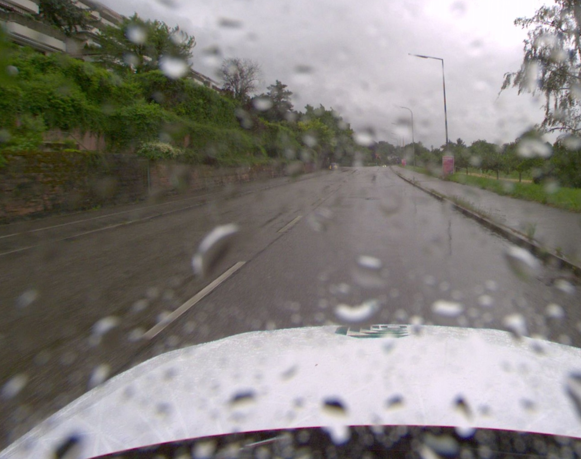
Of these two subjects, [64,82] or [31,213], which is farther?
[64,82]

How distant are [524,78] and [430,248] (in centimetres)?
1818

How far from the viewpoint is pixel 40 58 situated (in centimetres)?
1872

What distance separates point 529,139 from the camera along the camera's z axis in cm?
2108

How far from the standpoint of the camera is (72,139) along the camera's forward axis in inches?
655

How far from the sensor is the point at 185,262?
758 centimetres

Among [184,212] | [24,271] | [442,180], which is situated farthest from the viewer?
[442,180]

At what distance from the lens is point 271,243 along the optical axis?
869cm

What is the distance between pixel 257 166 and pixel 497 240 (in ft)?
99.1

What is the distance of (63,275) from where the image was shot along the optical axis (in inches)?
277

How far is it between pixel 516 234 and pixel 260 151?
3375 cm

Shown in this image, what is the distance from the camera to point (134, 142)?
21218 millimetres

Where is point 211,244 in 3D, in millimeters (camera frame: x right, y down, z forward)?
(-1448, 234, 9095)

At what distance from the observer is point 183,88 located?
84.0 feet

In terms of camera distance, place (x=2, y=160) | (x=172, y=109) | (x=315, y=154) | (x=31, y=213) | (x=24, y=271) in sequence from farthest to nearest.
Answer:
(x=315, y=154) → (x=172, y=109) → (x=31, y=213) → (x=2, y=160) → (x=24, y=271)

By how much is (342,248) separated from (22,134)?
11.1m

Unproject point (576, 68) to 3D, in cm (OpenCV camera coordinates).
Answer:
(1312, -716, 1748)

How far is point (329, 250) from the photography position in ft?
25.7

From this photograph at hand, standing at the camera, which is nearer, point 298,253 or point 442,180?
point 298,253

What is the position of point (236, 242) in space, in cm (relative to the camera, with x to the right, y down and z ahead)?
(-98, 21, 914)

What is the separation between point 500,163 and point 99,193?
5804cm

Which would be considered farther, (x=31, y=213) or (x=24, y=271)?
(x=31, y=213)

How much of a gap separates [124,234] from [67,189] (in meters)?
4.96
